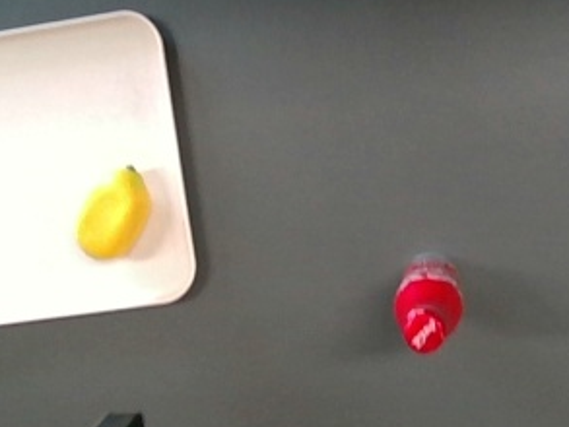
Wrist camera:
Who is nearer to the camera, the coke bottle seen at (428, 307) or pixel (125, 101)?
The coke bottle seen at (428, 307)
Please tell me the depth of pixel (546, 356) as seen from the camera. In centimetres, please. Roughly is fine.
65 centimetres
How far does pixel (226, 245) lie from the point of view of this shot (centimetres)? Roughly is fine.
70 centimetres
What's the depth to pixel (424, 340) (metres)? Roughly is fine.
0.53 metres
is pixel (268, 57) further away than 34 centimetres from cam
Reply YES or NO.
YES
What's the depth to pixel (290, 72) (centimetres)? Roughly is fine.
68 centimetres
